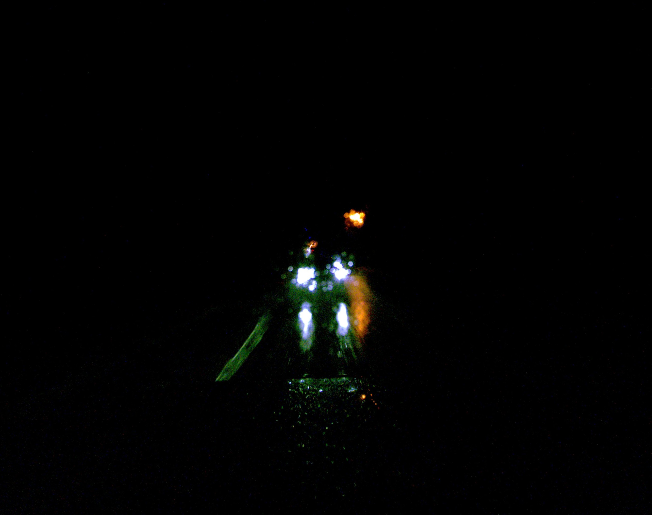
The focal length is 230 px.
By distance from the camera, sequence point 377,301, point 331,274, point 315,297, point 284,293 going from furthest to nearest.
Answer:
point 284,293
point 331,274
point 315,297
point 377,301

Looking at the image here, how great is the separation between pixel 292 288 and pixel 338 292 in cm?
429

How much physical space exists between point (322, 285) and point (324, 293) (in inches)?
25.6

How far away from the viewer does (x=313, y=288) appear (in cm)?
898

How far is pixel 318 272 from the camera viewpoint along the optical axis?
9.43 m

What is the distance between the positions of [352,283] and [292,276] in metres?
8.02

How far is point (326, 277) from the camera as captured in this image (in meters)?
9.05

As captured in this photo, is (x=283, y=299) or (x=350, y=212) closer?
(x=283, y=299)

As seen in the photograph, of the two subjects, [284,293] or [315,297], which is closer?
[315,297]

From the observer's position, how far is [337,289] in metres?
9.10

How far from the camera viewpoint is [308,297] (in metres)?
9.05

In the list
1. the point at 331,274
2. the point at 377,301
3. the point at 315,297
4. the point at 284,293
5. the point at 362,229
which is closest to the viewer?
the point at 377,301

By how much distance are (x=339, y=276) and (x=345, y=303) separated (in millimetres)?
2037

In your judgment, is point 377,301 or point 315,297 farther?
point 315,297

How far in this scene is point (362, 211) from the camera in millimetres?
31772

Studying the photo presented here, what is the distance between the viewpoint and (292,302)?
8817mm

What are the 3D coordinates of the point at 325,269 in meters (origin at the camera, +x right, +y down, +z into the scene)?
(-0.01, 0.51, 9.89)

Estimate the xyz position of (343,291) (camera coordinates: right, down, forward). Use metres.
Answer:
(0.79, 1.55, 10.61)

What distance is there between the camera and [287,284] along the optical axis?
1441 centimetres

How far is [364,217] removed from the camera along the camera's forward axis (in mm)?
33194

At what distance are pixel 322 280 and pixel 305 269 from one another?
1373 mm

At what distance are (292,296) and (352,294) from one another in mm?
2561

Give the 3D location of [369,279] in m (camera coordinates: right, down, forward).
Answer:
(2.81, 1.45, 14.97)
